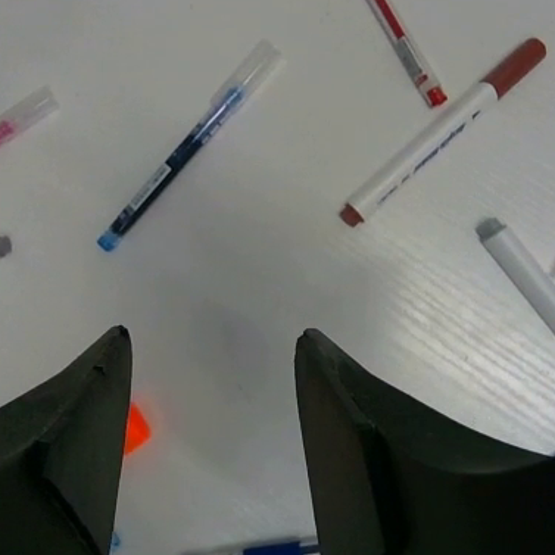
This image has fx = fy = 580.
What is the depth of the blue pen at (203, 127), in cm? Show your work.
Real size ≈ 14.1 cm
Edge pixels: (100, 246), (273, 48)
Apparent size = √((273 - 100)² + (246 - 48)²) = 263 px
Depth = focal length · real size / apparent size = 580 · 14.1 / 263 = 31.1 cm
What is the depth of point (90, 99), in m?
0.329
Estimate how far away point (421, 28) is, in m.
0.289
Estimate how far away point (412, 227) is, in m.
0.284
